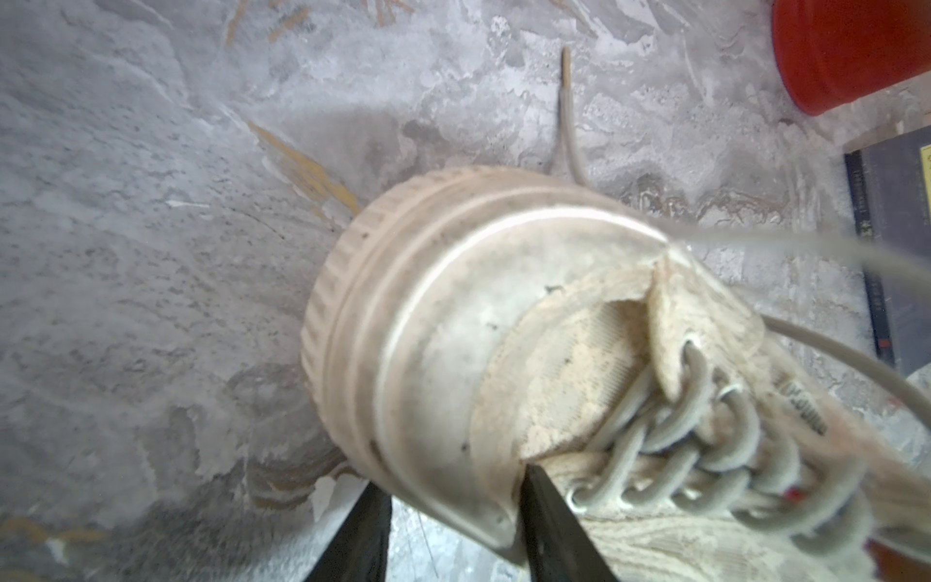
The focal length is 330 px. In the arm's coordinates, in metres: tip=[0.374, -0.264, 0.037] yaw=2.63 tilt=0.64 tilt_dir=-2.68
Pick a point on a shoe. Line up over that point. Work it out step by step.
Shoe: pixel (638, 370)
Spot straight below the gripper: (457, 482)
Gap right in the image ~ 0.052 m
Gap up in the image ~ 0.029 m
Image right, in the arm's axes = (cos(yaw), sin(yaw)) = (cos(2.63), sin(2.63)) = (-0.872, 0.490)
Image up, in the arm's axes = (-sin(yaw), cos(yaw)) = (-0.490, -0.872)
Move = gap right * image right + gap up * image up = 0.052 * (-0.872, 0.490) + 0.029 * (-0.490, -0.872) = (-0.060, 0.000) m
Target = tip + move = (0.374, -0.264) + (-0.060, 0.000) = (0.314, -0.264) m
Length of the move = sqrt((-0.060)**2 + 0.000**2) = 0.060 m
Already lined up (within 0.02 m)? 0.060 >= 0.02, so no
